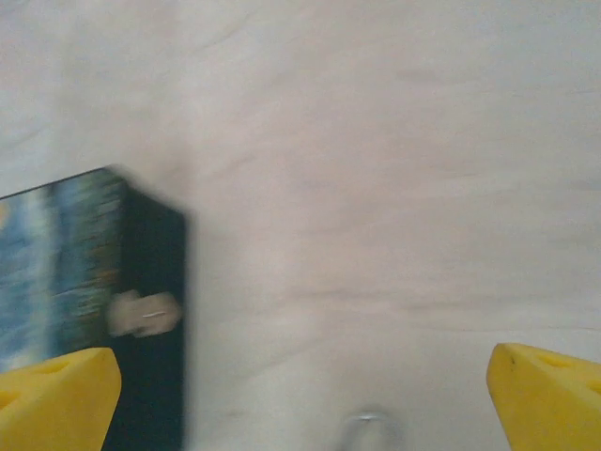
Looking at pixel column 46, row 119 and pixel column 364, row 404, what sits nearer the lens is pixel column 364, row 404.
Pixel column 193, row 221 has a depth from the camera of 27.7 cm.
The estimated distance from pixel column 90, row 36 to pixel column 46, row 119 is 10.5 cm.
Pixel column 468, row 300 appears at a camera distance of 19.8 cm.
